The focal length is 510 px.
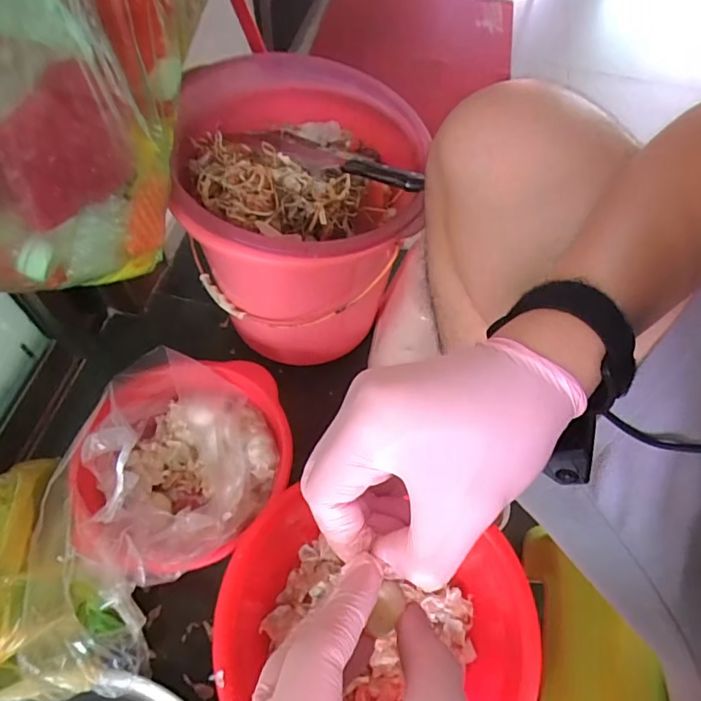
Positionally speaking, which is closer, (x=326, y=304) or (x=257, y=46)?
(x=326, y=304)

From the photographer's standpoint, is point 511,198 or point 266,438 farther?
point 266,438

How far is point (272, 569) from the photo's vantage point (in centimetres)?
58.3

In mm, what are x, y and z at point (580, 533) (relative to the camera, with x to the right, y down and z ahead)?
(182, 145, 400)

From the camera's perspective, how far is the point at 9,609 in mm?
485

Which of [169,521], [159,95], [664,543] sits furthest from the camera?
[169,521]

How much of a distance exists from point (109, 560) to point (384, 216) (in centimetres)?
51.9

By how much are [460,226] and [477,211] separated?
1.04 inches

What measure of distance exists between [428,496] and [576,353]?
0.10 metres

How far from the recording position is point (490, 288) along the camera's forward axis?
0.41 m

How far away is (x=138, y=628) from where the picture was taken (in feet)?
1.79

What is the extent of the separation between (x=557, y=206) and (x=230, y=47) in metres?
0.68

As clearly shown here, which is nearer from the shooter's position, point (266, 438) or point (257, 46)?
point (266, 438)

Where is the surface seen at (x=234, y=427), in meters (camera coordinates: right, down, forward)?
(-0.163, 0.108, 0.707)

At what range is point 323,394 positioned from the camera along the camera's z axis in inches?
33.60

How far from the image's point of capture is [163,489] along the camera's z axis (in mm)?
718

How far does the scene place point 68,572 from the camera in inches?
20.39

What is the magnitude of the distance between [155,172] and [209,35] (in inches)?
20.39

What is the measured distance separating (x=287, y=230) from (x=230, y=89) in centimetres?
25.1

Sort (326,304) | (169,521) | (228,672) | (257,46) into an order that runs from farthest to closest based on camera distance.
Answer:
(257,46), (326,304), (169,521), (228,672)

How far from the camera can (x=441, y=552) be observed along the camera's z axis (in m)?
0.19

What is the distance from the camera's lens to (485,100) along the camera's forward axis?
377 mm

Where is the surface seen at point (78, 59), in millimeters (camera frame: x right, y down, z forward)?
(-172, -184, 320)
